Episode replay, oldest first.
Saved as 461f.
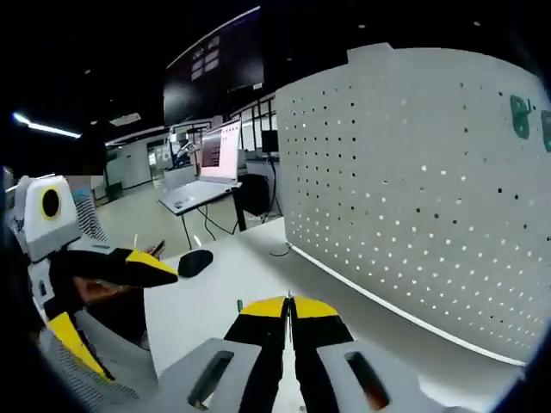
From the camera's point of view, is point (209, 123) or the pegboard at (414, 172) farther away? point (209, 123)
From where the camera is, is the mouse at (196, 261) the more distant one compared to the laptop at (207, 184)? no
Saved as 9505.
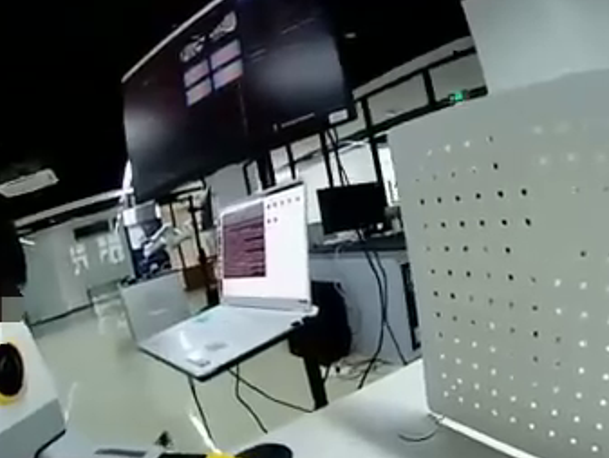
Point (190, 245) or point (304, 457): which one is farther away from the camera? point (190, 245)
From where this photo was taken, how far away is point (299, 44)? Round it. roughly 58 cm
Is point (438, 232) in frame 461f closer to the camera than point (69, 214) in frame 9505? yes
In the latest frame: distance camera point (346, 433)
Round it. roughly 46 cm
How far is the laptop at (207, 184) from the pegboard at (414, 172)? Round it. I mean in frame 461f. roughly 74 cm
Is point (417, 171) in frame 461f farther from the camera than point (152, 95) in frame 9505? no
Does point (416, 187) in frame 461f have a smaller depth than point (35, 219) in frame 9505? yes
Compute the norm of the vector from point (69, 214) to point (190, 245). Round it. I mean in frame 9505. roughly 209 cm
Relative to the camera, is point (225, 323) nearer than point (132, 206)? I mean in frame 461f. yes
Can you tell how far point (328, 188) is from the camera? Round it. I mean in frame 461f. roughly 30 cm
